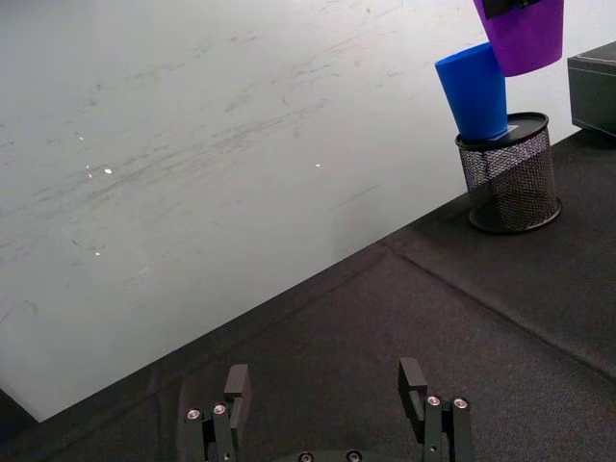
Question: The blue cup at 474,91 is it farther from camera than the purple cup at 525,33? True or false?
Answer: True

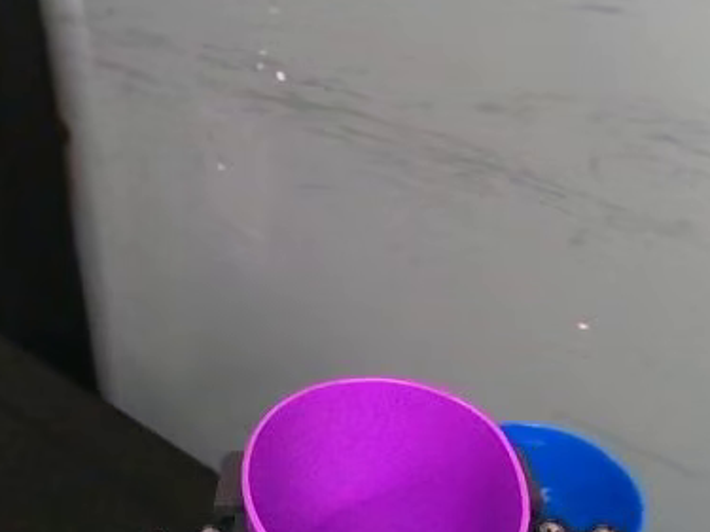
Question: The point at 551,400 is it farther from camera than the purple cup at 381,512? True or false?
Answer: True

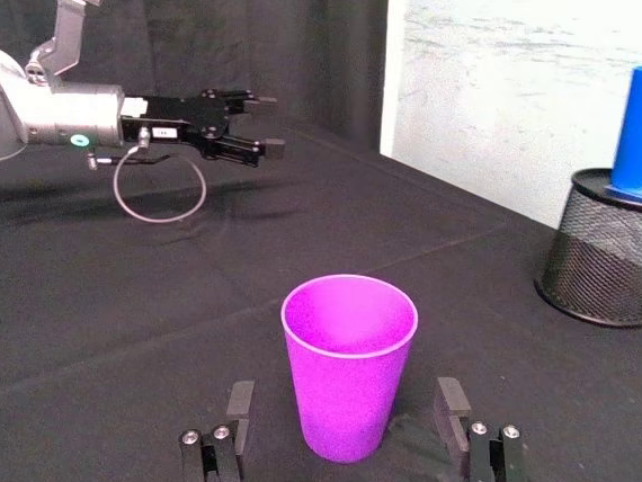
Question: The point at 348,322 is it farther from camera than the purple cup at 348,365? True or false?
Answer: True

